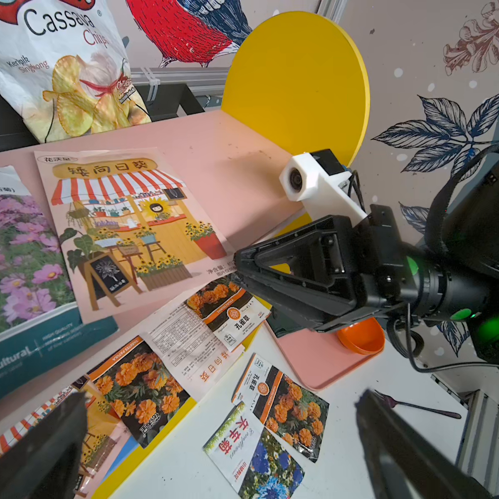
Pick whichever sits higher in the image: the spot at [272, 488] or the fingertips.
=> the fingertips
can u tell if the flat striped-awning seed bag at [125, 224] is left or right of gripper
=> left
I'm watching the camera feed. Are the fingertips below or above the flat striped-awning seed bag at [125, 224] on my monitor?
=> below
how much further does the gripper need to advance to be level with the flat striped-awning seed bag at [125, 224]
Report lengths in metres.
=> 0.131
